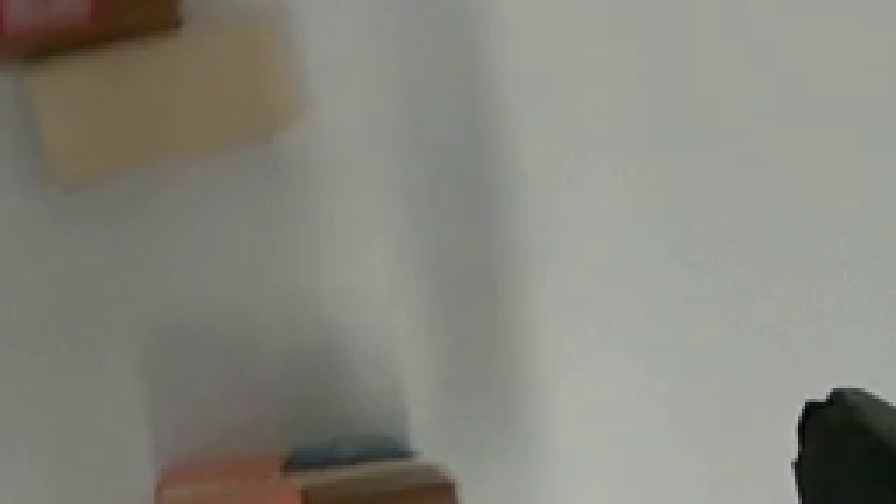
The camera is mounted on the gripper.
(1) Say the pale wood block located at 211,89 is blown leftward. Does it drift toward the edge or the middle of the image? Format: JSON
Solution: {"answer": "the edge"}
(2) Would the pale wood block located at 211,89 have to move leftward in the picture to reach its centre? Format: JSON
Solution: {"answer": "no"}
